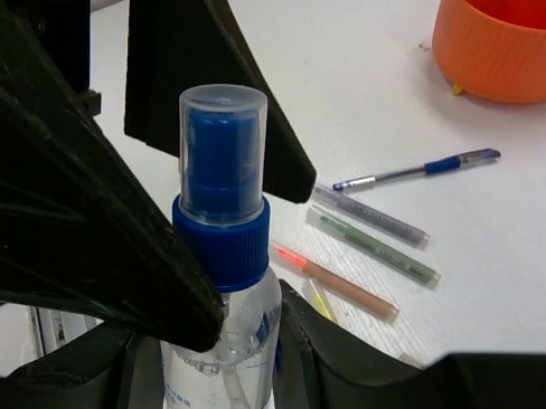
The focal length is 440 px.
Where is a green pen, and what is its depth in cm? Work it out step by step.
Pixel: (319, 217)
Opposite edges: (308, 211), (436, 282)
Size in the image = sqrt((436 - 308)**2 + (282 - 211)**2) = 146 px
True size ~ 11.8 cm
Distance from the camera = focal length * true size / size in the image = 440 * 11.8 / 146 = 35.6 cm
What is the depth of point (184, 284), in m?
0.09
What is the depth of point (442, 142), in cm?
40.8
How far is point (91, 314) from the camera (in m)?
0.10
